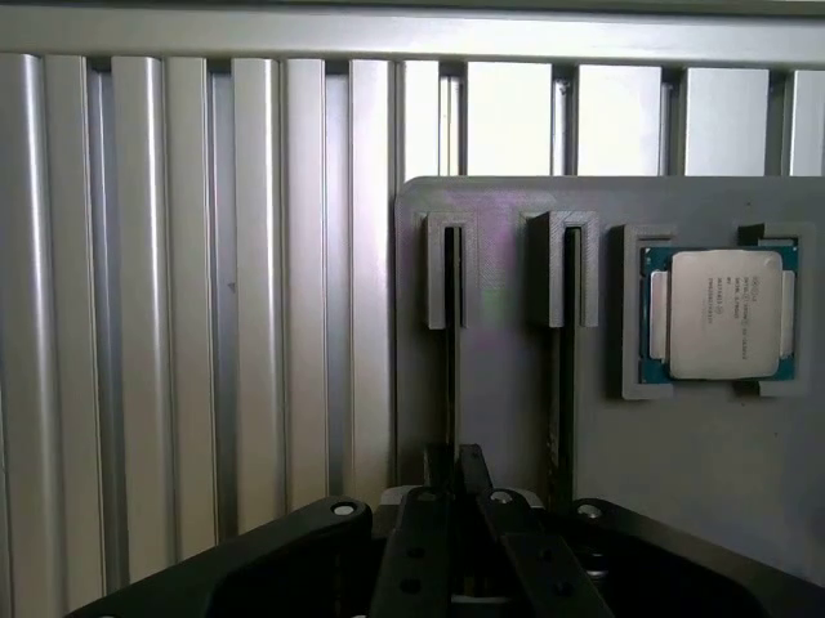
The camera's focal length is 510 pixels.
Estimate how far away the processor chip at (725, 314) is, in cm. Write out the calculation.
True size ≈ 4.2 cm
Edge pixels: (725, 250), (725, 379)
Size in the image = 379 - 250 = 129 px
Distance = focal length × true size / size in the image = 510 × 4.2 / 129 = 16.6 cm
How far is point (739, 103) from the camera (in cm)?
18.0
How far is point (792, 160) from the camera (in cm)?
18.3
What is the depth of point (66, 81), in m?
0.171
